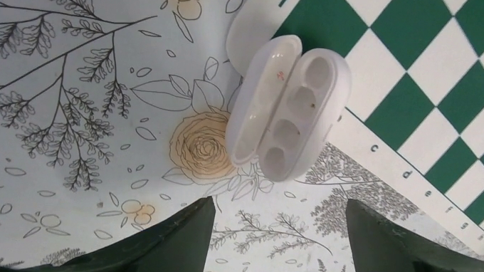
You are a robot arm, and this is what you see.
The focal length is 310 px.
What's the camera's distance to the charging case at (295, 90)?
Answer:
14.0 cm
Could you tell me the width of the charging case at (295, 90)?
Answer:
4.5 cm
